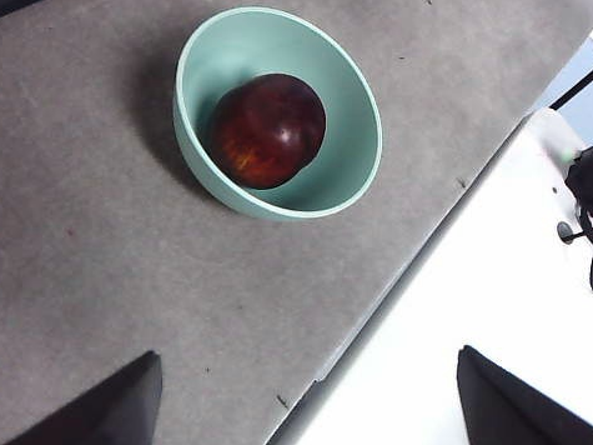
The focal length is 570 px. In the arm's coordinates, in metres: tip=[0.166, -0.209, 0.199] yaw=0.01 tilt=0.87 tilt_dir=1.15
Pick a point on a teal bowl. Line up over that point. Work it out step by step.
Teal bowl: pixel (342, 184)
Spot straight below the gripper: (146, 426)
Offset right in the image ≈ 0.086 m
Offset up in the image ≈ 0.129 m
Image right, in the arm's axes = (cos(yaw), sin(yaw)) = (cos(0.01), sin(0.01)) = (1.000, 0.010)
Image up, in the arm's axes = (-sin(yaw), cos(yaw)) = (-0.010, 1.000)
Move = offset right · image right + offset up · image up = 0.086 · (1.000, 0.010) + 0.129 · (-0.010, 1.000) = (0.085, 0.130) m
Target = tip + move = (0.166, -0.209) + (0.085, 0.130) = (0.251, -0.079) m
Length of the move = √(0.085² + 0.130²) = 0.155 m
Lined up already (within 0.02 m)? 0.155 ≥ 0.02, so no
